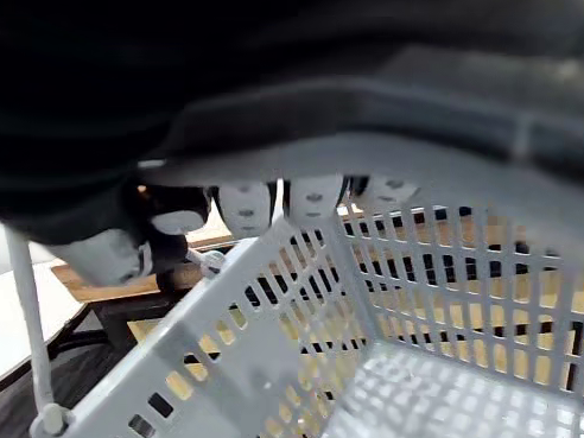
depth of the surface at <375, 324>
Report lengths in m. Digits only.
0.325
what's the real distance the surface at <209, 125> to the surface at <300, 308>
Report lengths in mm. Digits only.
248
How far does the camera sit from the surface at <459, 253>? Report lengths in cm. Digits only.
26.2
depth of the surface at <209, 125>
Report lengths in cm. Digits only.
6.2
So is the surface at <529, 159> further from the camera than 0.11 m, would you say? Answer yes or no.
no
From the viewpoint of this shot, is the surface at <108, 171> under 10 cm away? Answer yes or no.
yes
